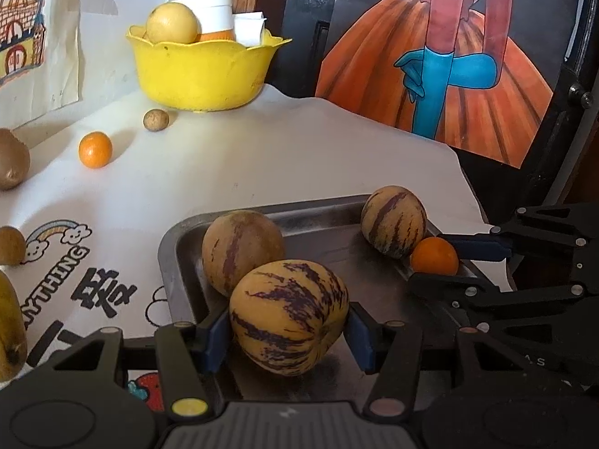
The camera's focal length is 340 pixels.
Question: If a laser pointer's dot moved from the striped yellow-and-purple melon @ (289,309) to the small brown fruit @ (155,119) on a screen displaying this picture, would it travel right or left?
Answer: left

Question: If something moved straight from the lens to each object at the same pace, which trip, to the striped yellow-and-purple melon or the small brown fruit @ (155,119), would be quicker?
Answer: the striped yellow-and-purple melon

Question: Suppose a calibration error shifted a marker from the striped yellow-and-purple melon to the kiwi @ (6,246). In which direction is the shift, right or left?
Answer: left

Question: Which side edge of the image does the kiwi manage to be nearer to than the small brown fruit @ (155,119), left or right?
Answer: left

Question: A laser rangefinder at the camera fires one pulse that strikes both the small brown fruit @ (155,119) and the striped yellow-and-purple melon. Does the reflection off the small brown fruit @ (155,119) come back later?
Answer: yes

